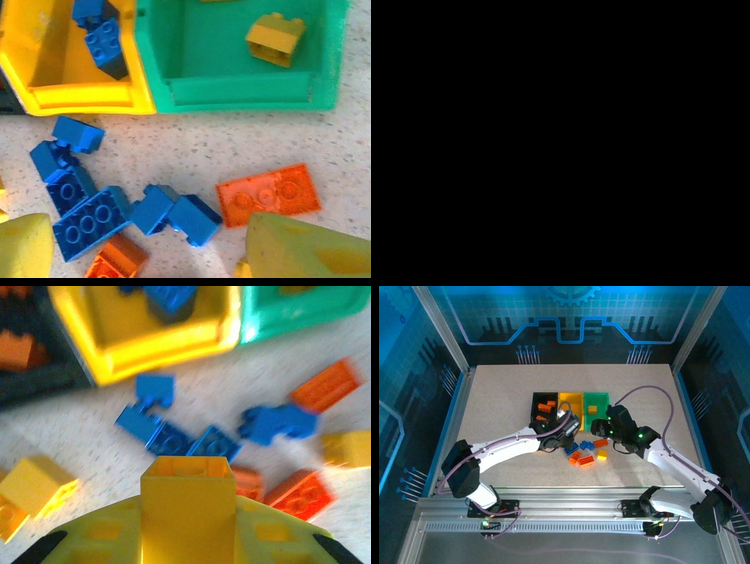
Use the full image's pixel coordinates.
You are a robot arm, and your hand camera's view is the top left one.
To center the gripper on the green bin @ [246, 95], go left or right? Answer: right
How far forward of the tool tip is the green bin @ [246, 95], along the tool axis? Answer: 137 millimetres
